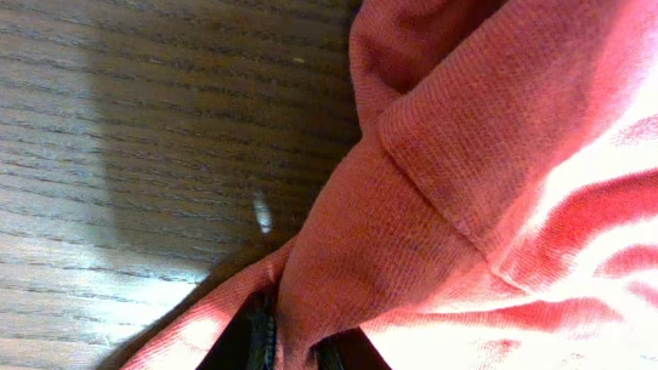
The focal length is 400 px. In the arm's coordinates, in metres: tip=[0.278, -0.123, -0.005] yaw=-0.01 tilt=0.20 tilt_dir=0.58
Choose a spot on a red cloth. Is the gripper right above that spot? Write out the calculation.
Red cloth: at (486, 243)
Where the gripper would land: (289, 312)
Error right in the image: about 0.041 m
Error up in the image: about 0.022 m
Image right, in the arm's axes = (cos(yaw), sin(yaw)) = (cos(-0.01), sin(-0.01)) = (1.000, -0.010)
Image up, in the arm's axes = (-sin(yaw), cos(yaw)) = (0.010, 1.000)
Move = error right * image right + error up * image up = 0.041 * (1.000, -0.010) + 0.022 * (0.010, 1.000) = (0.041, 0.022) m
Target = tip + move = (0.278, -0.123) + (0.041, 0.022) = (0.319, -0.101) m
Length of the move = sqrt(0.041^2 + 0.022^2) = 0.047 m
Lined up (within 0.02 m)? 0.047 >= 0.02, so no
